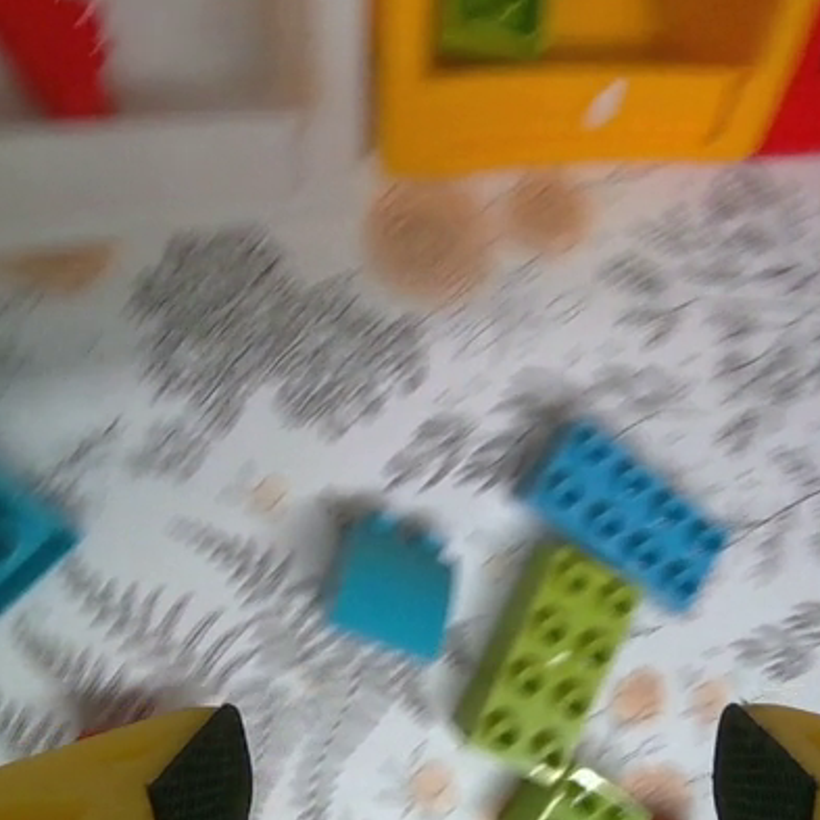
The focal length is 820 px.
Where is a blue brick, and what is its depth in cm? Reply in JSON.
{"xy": [591, 487], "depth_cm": 24.4}
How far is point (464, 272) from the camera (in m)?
0.26
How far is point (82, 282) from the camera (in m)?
0.22
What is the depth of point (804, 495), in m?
0.29
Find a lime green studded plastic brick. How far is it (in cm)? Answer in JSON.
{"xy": [526, 704], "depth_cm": 23.6}
